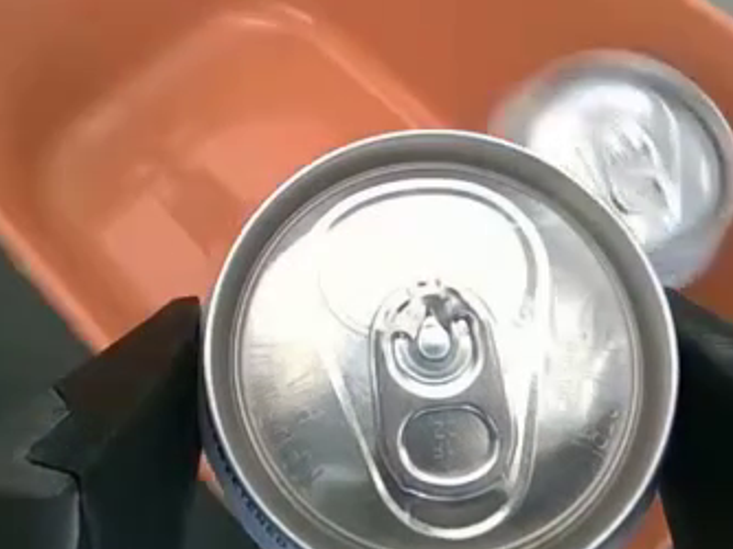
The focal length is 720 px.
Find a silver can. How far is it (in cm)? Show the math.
Pixel: (440, 348)
Edge pixels: (205, 366), (677, 366)
Span in the image = 677 - 205 = 472 px
Physical span ≈ 5.5 cm
Distance from the camera = focal length * physical span / span in the image = 720 * 5.5 / 472 = 8.4 cm
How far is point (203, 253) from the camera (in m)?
0.290
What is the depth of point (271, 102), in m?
0.316
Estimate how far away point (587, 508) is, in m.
0.081
